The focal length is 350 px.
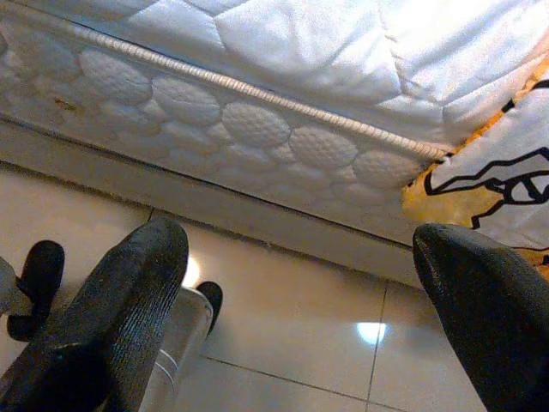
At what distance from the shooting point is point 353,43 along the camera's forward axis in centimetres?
24.5

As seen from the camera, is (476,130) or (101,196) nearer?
(476,130)

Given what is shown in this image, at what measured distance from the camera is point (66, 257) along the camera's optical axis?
0.642m

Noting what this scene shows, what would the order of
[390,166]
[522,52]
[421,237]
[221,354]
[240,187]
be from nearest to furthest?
[421,237]
[522,52]
[390,166]
[240,187]
[221,354]

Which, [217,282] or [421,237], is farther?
[217,282]

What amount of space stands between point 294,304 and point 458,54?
1.773 feet

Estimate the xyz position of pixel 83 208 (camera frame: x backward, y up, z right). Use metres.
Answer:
(-0.662, -0.008, -0.360)

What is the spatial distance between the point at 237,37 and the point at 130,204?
0.506m

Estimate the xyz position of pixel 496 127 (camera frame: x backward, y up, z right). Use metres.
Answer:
(-0.258, 0.057, 0.166)

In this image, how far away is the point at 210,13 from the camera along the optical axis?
24.6 cm

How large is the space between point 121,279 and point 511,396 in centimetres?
7.7

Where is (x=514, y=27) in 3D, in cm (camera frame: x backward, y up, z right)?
(-24.0, 12.1, 16.6)

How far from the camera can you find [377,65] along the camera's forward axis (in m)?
0.252

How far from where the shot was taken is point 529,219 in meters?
0.320

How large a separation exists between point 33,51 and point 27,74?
0.047 metres

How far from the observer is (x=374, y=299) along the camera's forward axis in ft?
2.334

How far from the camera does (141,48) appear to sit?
28.0 centimetres

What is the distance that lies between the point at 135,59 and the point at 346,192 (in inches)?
9.85

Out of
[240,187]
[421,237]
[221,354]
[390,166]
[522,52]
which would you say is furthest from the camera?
[221,354]

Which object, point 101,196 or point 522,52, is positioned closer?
point 522,52

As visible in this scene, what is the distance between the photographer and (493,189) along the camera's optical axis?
0.303m

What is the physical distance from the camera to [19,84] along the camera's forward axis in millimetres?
373

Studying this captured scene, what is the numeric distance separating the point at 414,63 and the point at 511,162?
0.115 metres
